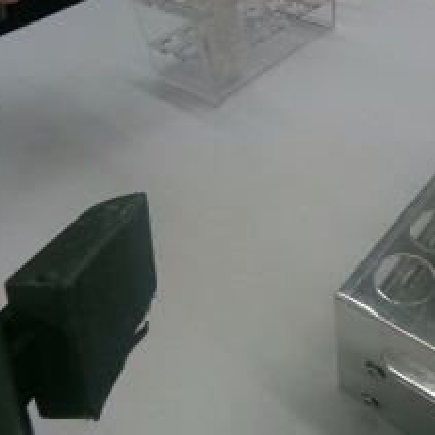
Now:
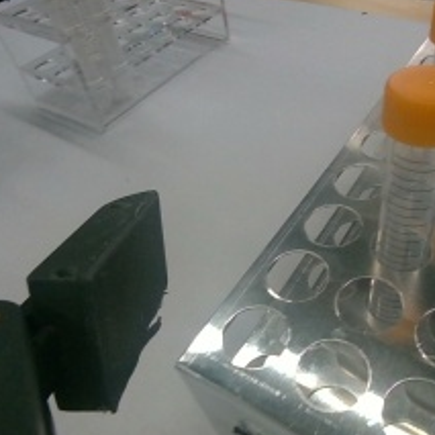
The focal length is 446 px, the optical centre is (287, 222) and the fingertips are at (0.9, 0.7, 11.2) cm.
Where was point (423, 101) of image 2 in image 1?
out of view
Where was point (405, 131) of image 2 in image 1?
out of view
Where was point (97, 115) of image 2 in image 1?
[214, 89]
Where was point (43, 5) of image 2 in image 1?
out of view
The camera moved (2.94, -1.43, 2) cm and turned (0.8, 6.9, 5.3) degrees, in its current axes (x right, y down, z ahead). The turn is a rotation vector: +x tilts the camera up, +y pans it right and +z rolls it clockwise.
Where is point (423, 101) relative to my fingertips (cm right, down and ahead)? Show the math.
Same point in image 1: out of view, so can't triangulate
Depth ≈ 9.7 cm
Right of the camera = (x − centre x) × depth / focal length = (423 − 287) × 9.7 / 446 = 3.0 cm
Down from the camera = (y − centre y) × depth / focal length = (101 − 222) × 9.7 / 446 = -2.6 cm
Offset = (right, down, depth) − fingertips = (3.0, -2.6, 9.7) − (0.9, 0.7, 11.2) = (2.1, -3.3, -1.5) cm
Between the fingers? no
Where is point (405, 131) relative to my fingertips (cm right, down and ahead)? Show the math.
Same point in image 1: out of view, so can't triangulate
Depth ≈ 10.2 cm
Right of the camera = (x − centre x) × depth / focal length = (405 − 287) × 10.2 / 446 = 2.7 cm
Down from the camera = (y − centre y) × depth / focal length = (131 − 222) × 10.2 / 446 = -2.1 cm
Offset = (right, down, depth) − fingertips = (2.7, -2.1, 10.2) − (0.9, 0.7, 11.2) = (1.8, -2.8, -1.0) cm
Between the fingers? no
